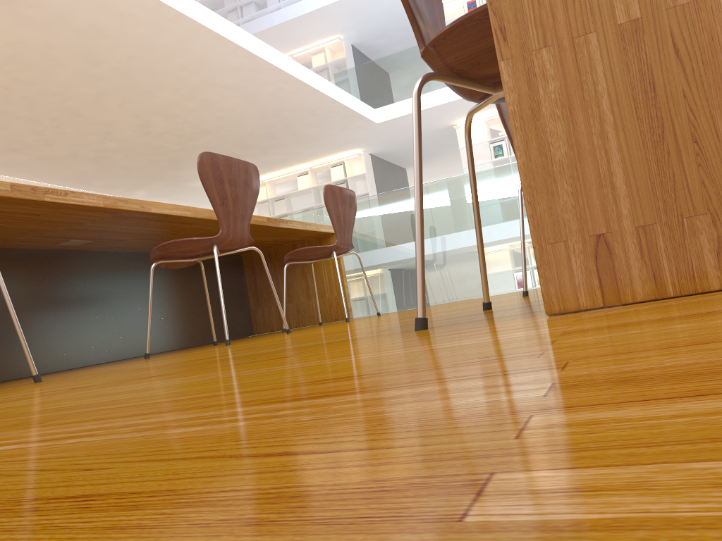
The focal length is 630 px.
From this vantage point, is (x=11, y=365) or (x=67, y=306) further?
(x=67, y=306)

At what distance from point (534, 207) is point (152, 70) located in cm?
698

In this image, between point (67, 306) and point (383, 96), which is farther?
point (383, 96)

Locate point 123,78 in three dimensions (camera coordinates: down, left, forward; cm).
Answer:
(-212, 263, 690)

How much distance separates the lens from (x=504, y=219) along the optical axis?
3.77m

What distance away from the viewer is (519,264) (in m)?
3.74

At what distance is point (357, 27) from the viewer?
34.5 ft

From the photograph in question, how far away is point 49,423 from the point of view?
0.40m

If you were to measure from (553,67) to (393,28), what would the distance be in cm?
1091

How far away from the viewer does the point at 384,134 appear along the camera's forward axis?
9.92 meters

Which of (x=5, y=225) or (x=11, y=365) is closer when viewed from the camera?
(x=5, y=225)

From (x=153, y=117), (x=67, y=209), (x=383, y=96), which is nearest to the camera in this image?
(x=67, y=209)

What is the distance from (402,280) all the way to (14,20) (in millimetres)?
4312

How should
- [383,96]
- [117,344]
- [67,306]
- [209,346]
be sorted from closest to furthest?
1. [209,346]
2. [67,306]
3. [117,344]
4. [383,96]

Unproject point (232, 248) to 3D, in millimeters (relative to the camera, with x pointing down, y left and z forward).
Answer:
(-85, 492, 2391)

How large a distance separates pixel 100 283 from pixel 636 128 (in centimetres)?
296

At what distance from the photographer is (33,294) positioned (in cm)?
275

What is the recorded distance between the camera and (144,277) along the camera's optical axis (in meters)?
3.39

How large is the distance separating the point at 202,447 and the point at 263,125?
8.88 metres

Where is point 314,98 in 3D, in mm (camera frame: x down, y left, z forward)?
(-2231, 607, 8090)

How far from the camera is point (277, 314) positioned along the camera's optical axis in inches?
164

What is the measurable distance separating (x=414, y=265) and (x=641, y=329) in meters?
3.59

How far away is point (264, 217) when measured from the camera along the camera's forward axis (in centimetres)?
324
